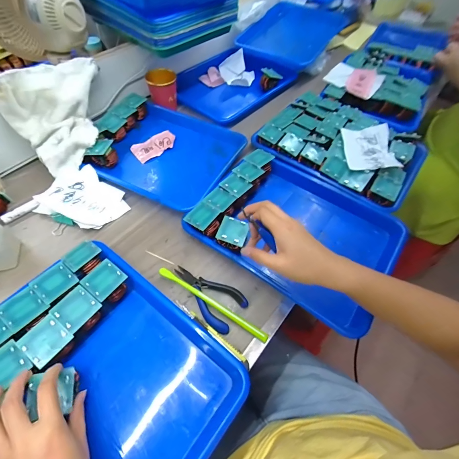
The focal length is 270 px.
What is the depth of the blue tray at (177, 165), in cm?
58.0
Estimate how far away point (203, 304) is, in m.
0.399
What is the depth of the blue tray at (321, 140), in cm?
58.2
